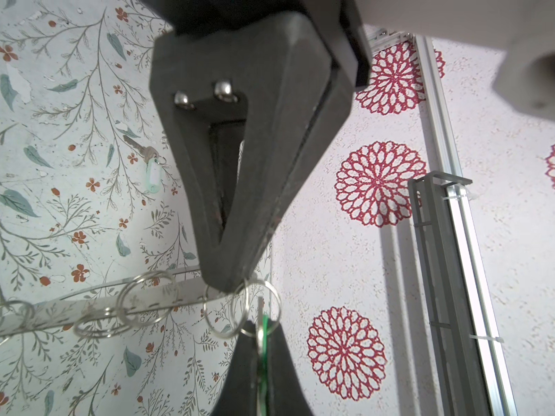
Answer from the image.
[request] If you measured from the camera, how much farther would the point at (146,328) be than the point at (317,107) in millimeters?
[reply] about 223 mm
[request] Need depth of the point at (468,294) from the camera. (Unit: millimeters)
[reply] about 444 mm
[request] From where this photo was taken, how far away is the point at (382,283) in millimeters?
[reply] about 537 mm
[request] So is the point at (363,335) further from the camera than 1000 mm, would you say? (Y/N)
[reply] N
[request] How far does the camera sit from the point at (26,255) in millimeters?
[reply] about 202 mm
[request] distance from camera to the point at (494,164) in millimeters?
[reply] about 501 mm
